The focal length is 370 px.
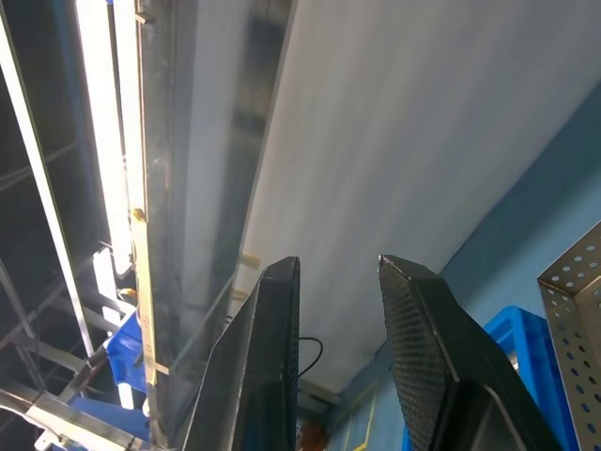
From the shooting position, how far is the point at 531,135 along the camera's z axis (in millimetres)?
855

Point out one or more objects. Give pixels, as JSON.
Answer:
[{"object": "long ceiling light", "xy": [109, 141]}]

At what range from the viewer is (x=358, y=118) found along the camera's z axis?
2.889ft

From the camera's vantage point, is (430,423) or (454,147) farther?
(454,147)

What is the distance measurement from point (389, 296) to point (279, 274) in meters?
0.03

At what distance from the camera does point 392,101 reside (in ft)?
2.78

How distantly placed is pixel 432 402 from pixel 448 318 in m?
0.01

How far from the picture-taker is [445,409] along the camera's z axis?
0.201 ft

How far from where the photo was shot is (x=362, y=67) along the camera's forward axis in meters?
0.82

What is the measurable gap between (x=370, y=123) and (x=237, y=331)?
87.5cm

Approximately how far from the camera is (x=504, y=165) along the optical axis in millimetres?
893

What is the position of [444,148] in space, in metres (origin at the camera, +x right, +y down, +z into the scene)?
(0.364, -0.183, 0.891)

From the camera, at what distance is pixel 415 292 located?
75mm

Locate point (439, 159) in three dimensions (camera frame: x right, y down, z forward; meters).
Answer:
(0.356, -0.160, 0.906)

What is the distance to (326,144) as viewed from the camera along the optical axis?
932 mm

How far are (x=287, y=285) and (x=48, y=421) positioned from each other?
1.79 meters
